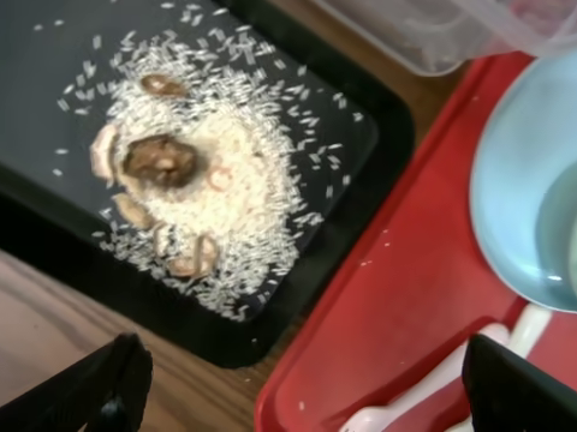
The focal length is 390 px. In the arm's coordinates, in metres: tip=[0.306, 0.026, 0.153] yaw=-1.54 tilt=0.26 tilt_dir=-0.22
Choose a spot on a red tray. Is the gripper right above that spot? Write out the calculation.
Red tray: at (415, 294)
Spot straight below the gripper: (288, 218)
Gap right in the image ≈ 0.089 m
Gap up in the image ≈ -0.056 m
Image right, in the arm's axes = (cos(yaw), sin(yaw)) = (cos(-1.54), sin(-1.54)) = (0.031, -1.000)
Image up, in the arm's axes = (-sin(yaw), cos(yaw)) = (1.000, 0.031)
Move = gap right · image right + gap up · image up = 0.089 · (0.031, -1.000) + (-0.056) · (1.000, 0.031) = (-0.053, -0.091) m
New position = tip + move = (0.306, 0.026) + (-0.053, -0.091) = (0.253, -0.065) m
Distance to move = √((-0.053)² + (-0.091)²) = 0.105 m
Lined up (within 0.02 m)? 0.105 ≥ 0.02, so no
